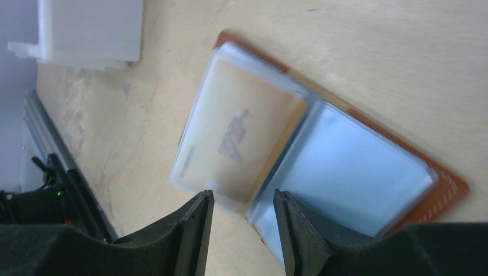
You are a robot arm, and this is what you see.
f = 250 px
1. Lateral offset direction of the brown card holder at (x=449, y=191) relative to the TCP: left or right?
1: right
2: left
1
